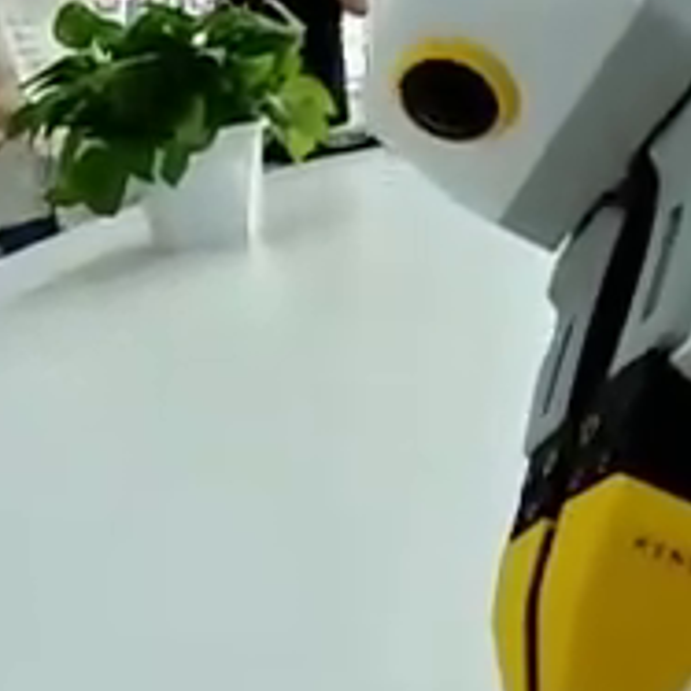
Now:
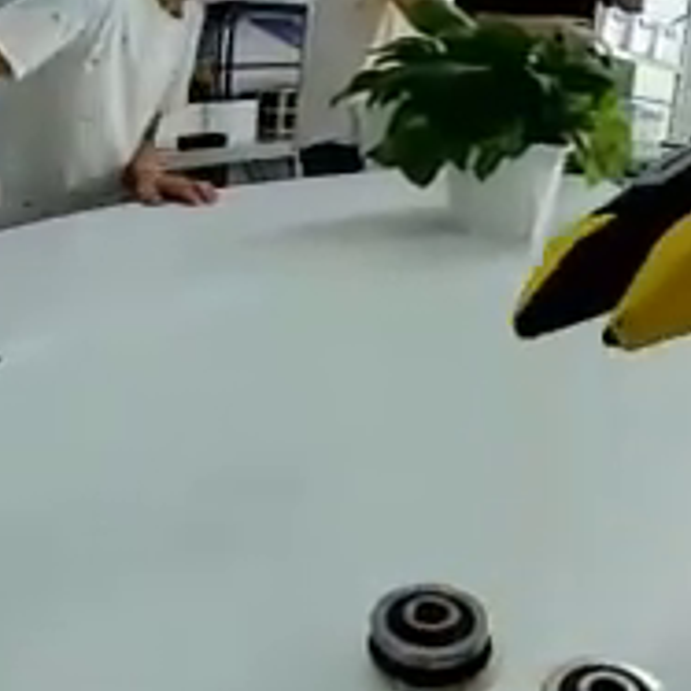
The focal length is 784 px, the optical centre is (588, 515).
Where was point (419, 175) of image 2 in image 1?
[106, 204]
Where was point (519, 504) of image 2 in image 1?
[295, 571]
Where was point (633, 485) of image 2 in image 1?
[445, 486]
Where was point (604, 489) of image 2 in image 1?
[407, 506]
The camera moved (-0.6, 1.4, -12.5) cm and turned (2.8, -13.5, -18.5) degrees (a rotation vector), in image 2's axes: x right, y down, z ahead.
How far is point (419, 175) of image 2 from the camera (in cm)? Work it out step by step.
In image 1: (106, 204)
Lens distortion: too large to triangulate
Depth: about 88.6 cm
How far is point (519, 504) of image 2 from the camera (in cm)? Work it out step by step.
In image 1: (295, 571)
Lens distortion: too large to triangulate
Depth: about 37.8 cm
